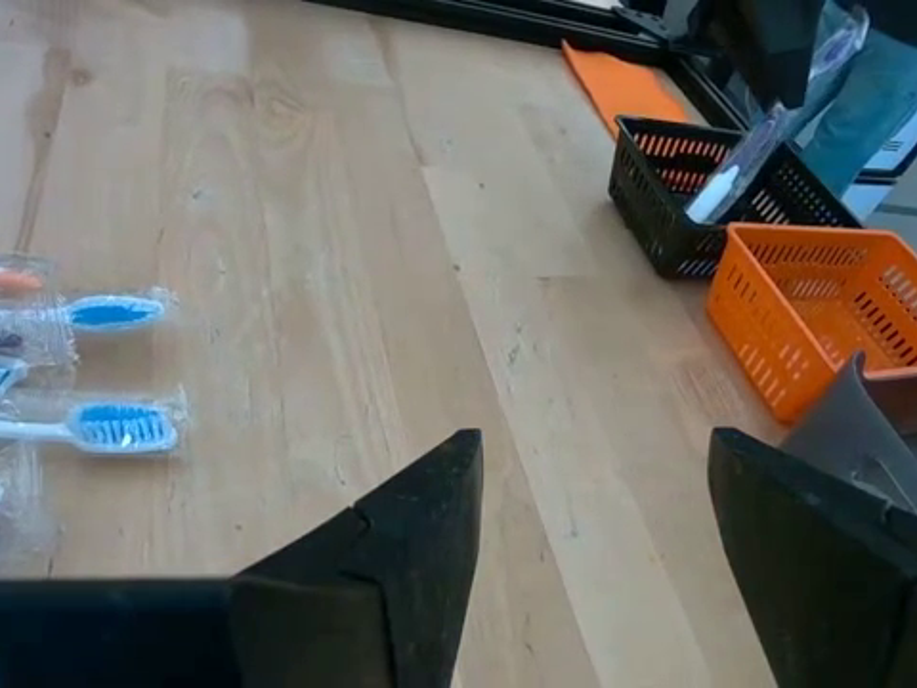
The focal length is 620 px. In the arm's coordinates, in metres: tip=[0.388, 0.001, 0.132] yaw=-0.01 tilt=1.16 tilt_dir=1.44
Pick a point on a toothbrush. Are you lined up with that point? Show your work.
Toothbrush: at (104, 429)
Where the gripper would land if it went straight down: (454, 685)
Gap right in the image ≈ -0.127 m
Gap up in the image ≈ 0.060 m
Image right, in the arm's axes = (cos(yaw), sin(yaw)) = (cos(-0.01), sin(-0.01)) = (1.000, -0.010)
Image up, in the arm's axes = (-sin(yaw), cos(yaw)) = (0.010, 1.000)
Move = gap right × image right + gap up × image up = -0.127 × (1.000, -0.010) + 0.060 × (0.010, 1.000) = (-0.126, 0.061) m
Goal = tip + move = (0.388, 0.001) + (-0.126, 0.061) = (0.262, 0.062) m
Distance to move = √((-0.126)² + 0.061²) = 0.140 m
Lined up (within 0.02 m)? 0.140 ≥ 0.02, so no
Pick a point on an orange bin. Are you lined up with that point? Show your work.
Orange bin: at (826, 295)
Where the gripper would land if it went straight down: (454, 685)
Gap right in the image ≈ 0.237 m
Gap up in the image ≈ 0.263 m
Image right, in the arm's axes = (cos(yaw), sin(yaw)) = (cos(-0.01), sin(-0.01)) = (1.000, -0.010)
Image up, in the arm's axes = (-sin(yaw), cos(yaw)) = (0.010, 1.000)
Move = gap right × image right + gap up × image up = 0.237 × (1.000, -0.010) + 0.263 × (0.010, 1.000) = (0.240, 0.261) m
Goal = tip + move = (0.388, 0.001) + (0.240, 0.261) = (0.628, 0.262) m
Distance to move = √(0.240² + 0.261²) = 0.355 m
Lined up (within 0.02 m)? 0.355 ≥ 0.02, so no
